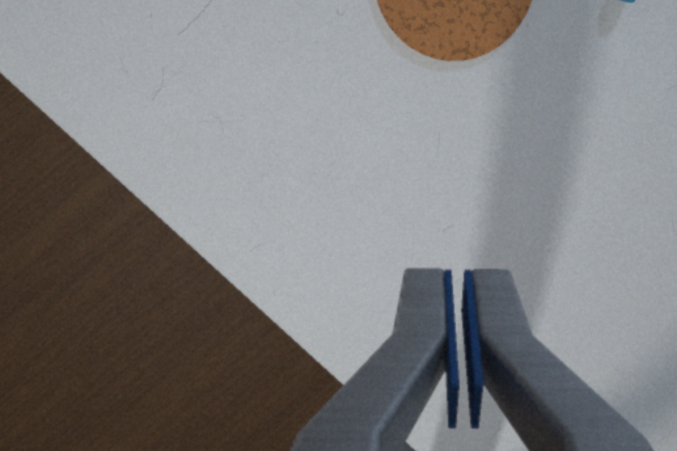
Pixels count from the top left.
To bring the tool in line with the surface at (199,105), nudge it left.
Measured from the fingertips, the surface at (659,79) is 34.1 centimetres away.
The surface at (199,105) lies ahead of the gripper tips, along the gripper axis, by 21.5 centimetres.
